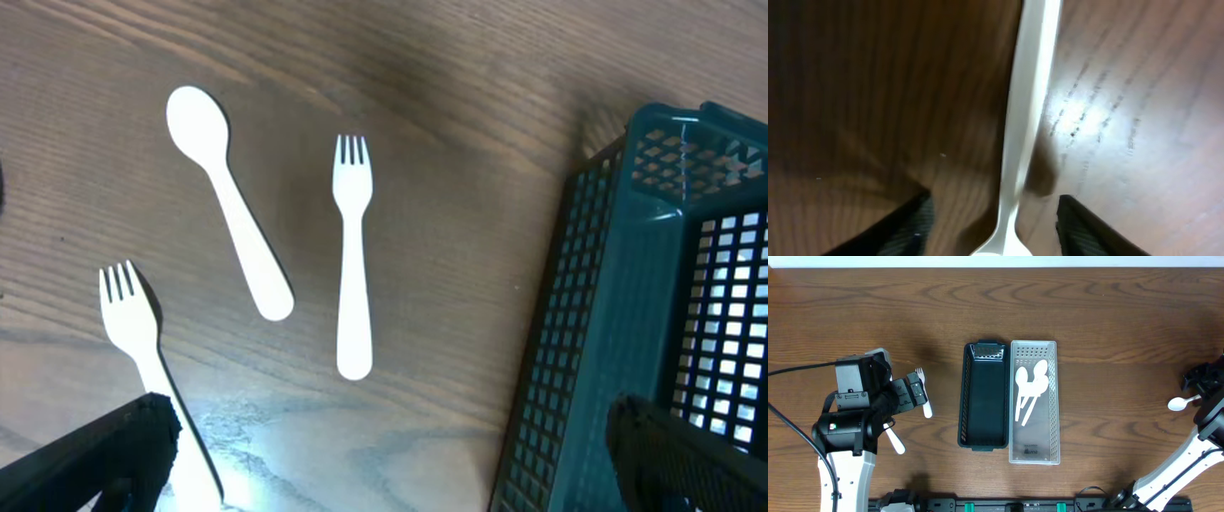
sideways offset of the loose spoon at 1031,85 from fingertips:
1.2 cm right
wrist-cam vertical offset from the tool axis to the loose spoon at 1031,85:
5.3 cm up
